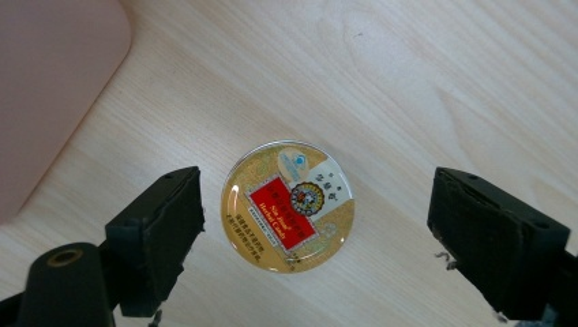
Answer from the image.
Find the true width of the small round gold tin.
~6.7 cm
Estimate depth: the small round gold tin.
~15.2 cm
